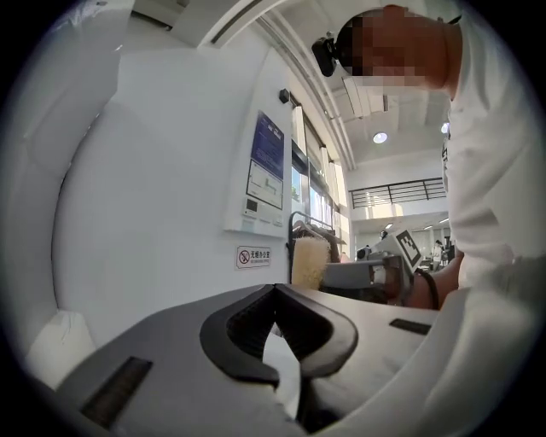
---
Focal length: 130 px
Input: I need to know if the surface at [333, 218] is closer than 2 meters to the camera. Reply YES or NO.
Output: NO
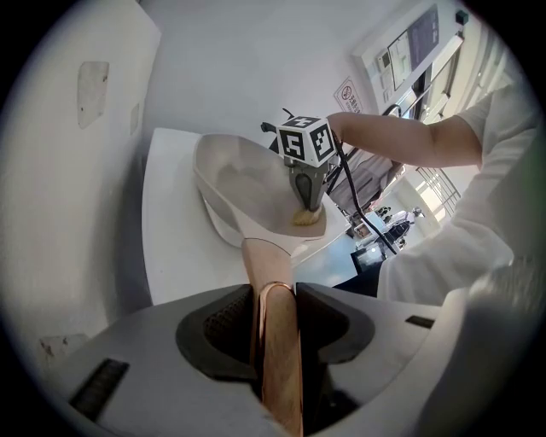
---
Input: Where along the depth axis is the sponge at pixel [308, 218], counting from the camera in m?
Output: About 0.29 meters
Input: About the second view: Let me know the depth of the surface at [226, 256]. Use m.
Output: About 0.18 meters
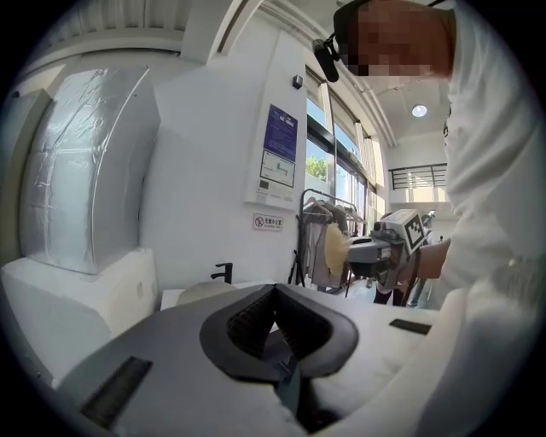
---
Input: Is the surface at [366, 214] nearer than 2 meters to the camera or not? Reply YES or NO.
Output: NO
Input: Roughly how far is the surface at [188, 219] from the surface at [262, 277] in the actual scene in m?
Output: About 0.64 meters
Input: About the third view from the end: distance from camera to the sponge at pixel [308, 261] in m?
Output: About 0.14 meters
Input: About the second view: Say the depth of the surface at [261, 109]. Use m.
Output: About 0.35 meters
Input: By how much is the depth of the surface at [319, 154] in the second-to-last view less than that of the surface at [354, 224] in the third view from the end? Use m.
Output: 4.39 meters
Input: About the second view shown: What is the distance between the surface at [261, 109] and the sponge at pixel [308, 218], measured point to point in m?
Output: About 0.39 meters
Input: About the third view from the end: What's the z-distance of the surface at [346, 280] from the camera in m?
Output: About 0.13 meters
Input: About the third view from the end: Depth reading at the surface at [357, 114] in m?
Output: About 2.99 meters
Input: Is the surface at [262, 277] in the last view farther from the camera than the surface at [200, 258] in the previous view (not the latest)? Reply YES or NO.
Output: YES
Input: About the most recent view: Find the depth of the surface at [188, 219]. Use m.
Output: About 0.64 meters
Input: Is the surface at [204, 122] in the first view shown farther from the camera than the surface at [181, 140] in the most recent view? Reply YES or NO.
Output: NO
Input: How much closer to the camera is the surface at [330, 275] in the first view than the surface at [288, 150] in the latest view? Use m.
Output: 0.84 meters
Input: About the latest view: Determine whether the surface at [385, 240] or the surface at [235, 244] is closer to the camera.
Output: The surface at [385, 240]
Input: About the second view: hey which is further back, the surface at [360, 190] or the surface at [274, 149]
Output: The surface at [360, 190]
